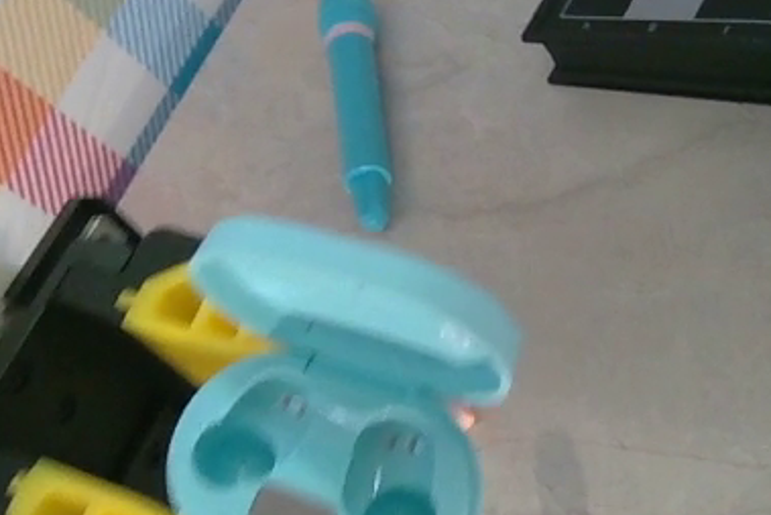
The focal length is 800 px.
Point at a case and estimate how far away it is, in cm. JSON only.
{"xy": [322, 465], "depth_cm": 14.2}
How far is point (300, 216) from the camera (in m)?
0.58
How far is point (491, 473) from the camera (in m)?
0.40
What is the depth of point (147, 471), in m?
0.20
